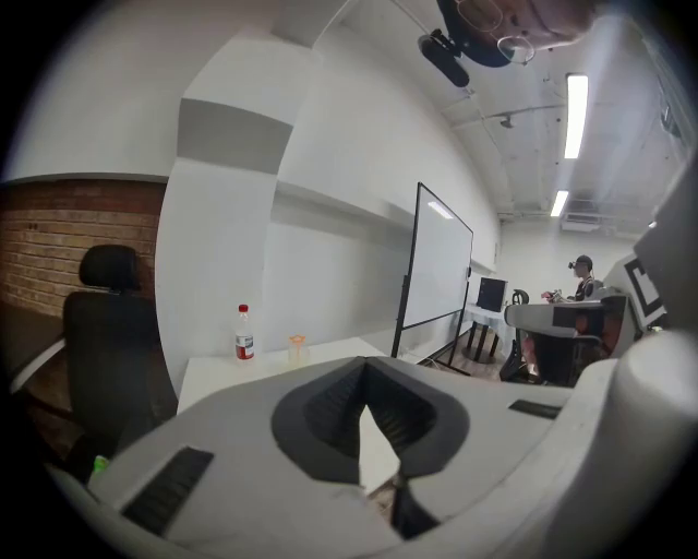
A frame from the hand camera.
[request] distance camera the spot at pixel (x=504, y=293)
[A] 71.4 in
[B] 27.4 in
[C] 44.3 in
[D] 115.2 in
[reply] [A]
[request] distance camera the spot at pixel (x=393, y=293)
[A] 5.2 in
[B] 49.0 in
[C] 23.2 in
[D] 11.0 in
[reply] [B]
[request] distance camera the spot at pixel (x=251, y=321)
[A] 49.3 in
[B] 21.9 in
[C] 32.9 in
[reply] [B]
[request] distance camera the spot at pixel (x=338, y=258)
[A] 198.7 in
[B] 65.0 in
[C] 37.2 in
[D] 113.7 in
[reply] [C]
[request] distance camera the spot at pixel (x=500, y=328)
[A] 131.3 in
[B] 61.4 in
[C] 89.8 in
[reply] [B]
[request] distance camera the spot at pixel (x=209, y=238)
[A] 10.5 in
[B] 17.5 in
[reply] [B]
